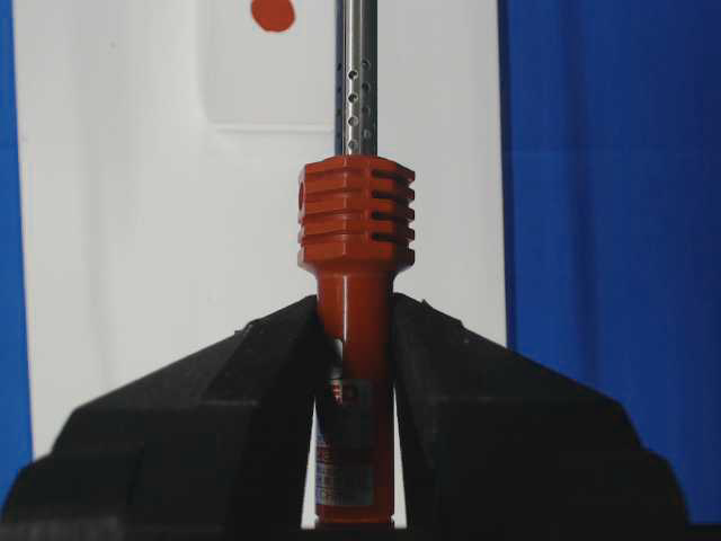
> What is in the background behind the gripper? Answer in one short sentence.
There is a white surface with bright blue areas on either side.
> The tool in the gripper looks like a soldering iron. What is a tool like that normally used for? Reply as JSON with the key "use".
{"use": "melting solder to join metal parts or wires"}
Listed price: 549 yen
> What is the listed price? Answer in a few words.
549 yen
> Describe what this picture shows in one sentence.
Two dark gripper fingers hold a red-orange tool with a perforated metal tube, above a white panel with blue on both sides.
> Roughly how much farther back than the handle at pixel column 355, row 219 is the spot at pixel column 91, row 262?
~0.180 m
